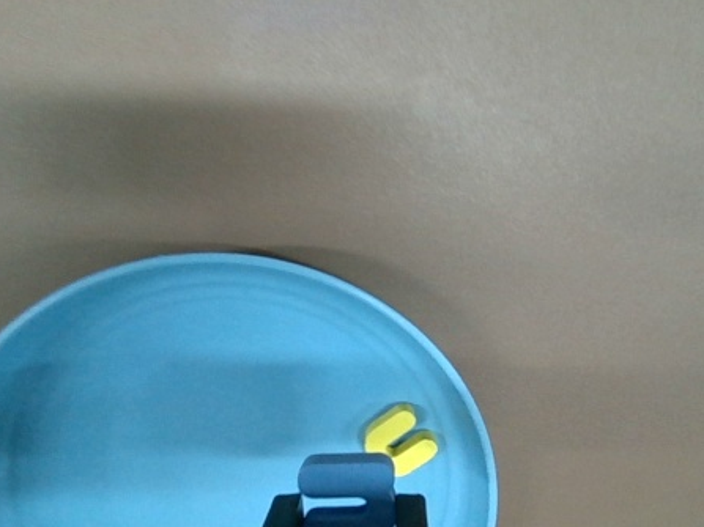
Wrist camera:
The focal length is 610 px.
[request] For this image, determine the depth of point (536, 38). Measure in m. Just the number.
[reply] 0.209
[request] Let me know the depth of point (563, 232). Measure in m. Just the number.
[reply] 0.223
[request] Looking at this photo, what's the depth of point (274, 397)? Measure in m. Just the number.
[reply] 0.227
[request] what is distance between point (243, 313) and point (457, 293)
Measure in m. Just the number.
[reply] 0.079
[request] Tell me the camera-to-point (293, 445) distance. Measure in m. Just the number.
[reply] 0.231
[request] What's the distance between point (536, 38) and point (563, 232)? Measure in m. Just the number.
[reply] 0.068
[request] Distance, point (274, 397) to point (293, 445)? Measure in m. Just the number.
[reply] 0.022
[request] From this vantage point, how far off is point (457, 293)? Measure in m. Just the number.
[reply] 0.226
